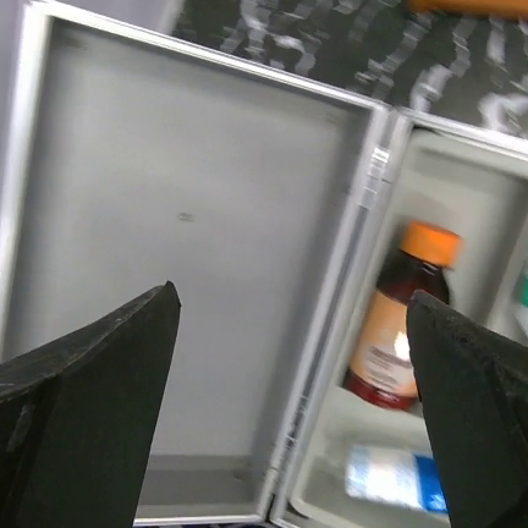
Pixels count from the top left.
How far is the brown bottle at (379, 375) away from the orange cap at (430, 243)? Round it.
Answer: 7 cm
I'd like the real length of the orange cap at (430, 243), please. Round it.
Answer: 3 cm
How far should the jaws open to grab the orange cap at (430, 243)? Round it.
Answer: 2 cm
